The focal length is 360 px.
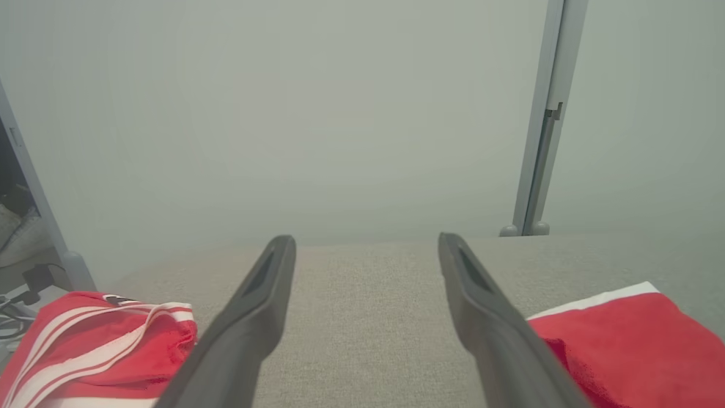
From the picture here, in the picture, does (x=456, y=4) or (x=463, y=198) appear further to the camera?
(x=463, y=198)

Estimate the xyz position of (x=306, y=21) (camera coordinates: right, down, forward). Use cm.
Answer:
(-9.4, -30.7, 62.1)

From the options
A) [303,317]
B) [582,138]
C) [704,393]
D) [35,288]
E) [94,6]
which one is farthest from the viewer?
[35,288]

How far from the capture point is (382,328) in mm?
327

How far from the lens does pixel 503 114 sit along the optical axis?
0.697 m

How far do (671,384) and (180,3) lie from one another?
76.6cm

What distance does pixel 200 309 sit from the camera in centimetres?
37.6

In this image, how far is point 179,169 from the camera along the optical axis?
0.711 meters

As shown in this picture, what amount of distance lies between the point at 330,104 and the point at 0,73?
0.571m

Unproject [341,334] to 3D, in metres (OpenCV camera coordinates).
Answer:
(-0.019, 0.120, 0.324)

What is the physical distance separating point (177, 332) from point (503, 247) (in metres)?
0.384

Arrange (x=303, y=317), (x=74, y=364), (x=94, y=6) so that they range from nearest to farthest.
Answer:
(x=74, y=364)
(x=303, y=317)
(x=94, y=6)

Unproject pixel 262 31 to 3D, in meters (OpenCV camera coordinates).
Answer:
(-0.169, -0.292, 0.623)

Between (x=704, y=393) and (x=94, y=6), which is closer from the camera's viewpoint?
(x=704, y=393)

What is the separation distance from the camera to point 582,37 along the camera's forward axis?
0.651 meters

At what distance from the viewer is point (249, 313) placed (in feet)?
0.244

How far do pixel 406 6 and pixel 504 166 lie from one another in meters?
0.360

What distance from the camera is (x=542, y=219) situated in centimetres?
80.5

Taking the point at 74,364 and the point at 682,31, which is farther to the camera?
the point at 682,31

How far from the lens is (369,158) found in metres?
0.720

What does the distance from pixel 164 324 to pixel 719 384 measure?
0.384 meters

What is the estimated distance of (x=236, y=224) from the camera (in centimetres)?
76.3

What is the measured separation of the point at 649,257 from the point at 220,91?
70.5 centimetres
